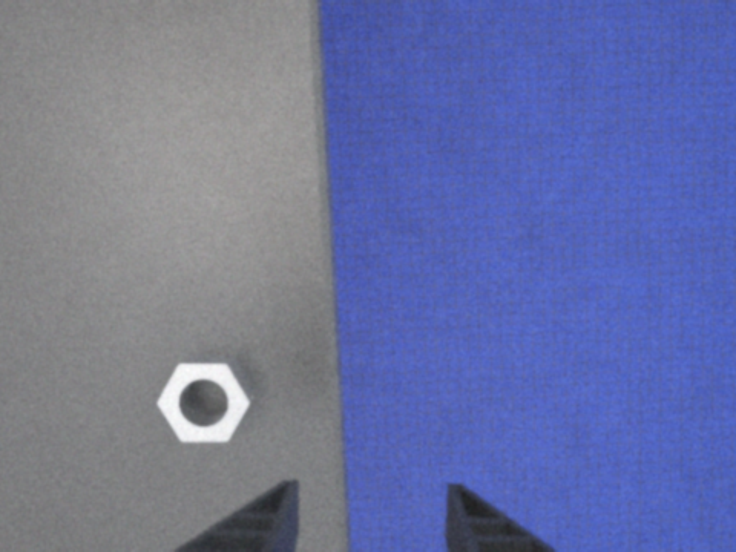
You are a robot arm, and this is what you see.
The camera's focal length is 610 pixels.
the nut at pixel <195, 417> distance from viewpoint (mm): 157
camera-to-surface at <407, 36> distance (mm): 856
the surface at <324, 313> observed depth (mm): 160
shallower of the surface at <612, 52> and the surface at <135, 270>: surface at <135, 270>
